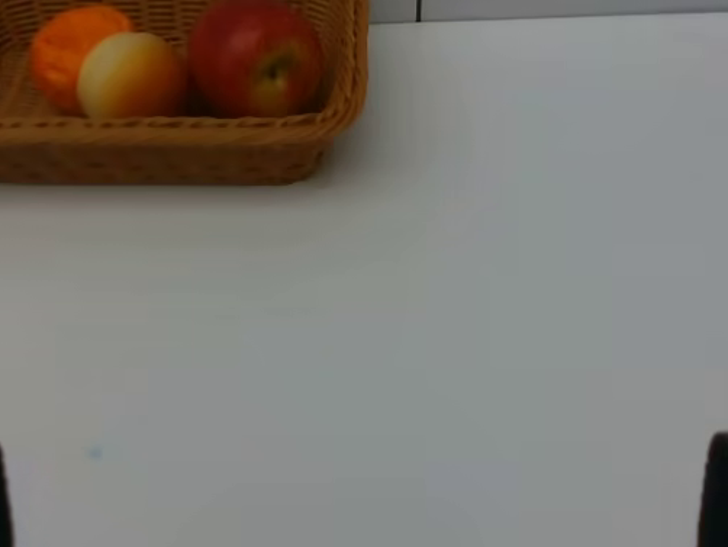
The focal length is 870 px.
Operator: For this image, determine the depth of the spot at pixel 379,488. Tell me briefly.
Robot: 410mm from the camera.
Operator: Where along the depth axis is the spot at pixel 553,195, counting from the camera? Answer in a sentence.
Robot: The camera is 542mm from the spot at pixel 553,195.
Operator: How much distance separates the camera from the spot at pixel 399,319? Answer in a sentence.
Robot: I'd estimate 477mm.
Operator: From where this photo was taken, how far away is the spot at pixel 219,164? Answer in a sentence.
Robot: I'd estimate 525mm.
Operator: Where along the depth axis is the spot at pixel 518,347, counting from the camera? Tell me briefly.
Robot: 464mm, roughly.
Operator: what is distance of the spot at pixel 23,125 to the camera
Answer in a sentence.
Robot: It's about 483mm away.
